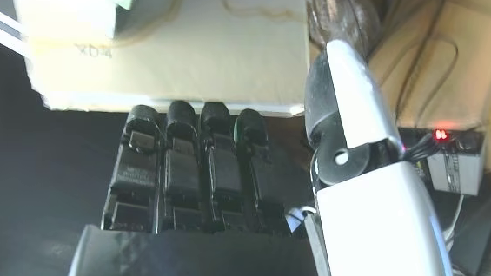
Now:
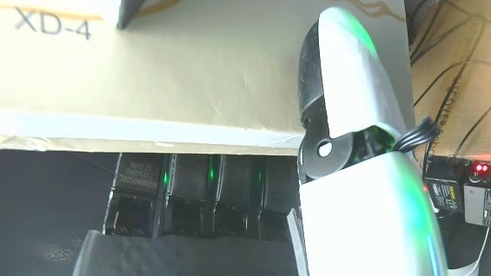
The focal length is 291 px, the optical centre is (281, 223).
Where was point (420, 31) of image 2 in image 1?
[390, 7]
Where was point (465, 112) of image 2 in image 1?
[426, 85]
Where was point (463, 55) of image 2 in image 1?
[424, 32]
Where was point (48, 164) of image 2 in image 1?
[43, 148]
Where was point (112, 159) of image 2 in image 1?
[102, 141]
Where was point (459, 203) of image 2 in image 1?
[425, 171]
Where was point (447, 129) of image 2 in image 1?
[411, 102]
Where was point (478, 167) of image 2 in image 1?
[438, 136]
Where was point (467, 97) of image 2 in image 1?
[429, 71]
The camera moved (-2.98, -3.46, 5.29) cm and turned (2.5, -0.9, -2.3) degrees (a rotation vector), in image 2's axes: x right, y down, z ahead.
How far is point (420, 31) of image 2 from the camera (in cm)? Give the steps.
In image 1: (390, 7)
Lens distortion: too large to triangulate
Depth by eye ≈ 69.4 cm
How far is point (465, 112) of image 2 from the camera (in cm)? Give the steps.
In image 1: (426, 85)
Lens distortion: too large to triangulate
Depth by eye ≈ 52.9 cm
